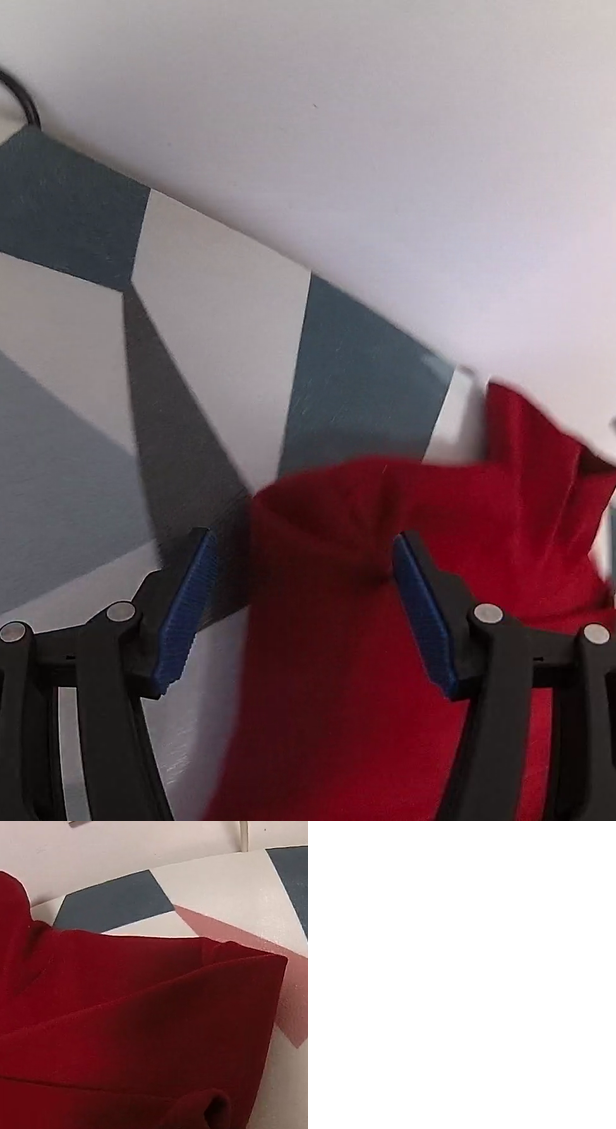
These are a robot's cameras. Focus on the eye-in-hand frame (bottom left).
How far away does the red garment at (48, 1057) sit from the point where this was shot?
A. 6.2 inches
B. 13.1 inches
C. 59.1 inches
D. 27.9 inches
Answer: A
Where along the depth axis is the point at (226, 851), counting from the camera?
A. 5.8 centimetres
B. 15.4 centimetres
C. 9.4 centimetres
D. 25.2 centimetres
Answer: D
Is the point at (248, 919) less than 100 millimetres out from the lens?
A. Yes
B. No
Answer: B
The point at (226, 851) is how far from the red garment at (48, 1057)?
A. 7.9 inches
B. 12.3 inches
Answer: A
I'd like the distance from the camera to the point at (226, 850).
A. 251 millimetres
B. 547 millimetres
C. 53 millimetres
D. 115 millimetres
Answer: A
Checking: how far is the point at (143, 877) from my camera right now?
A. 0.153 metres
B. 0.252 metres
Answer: B
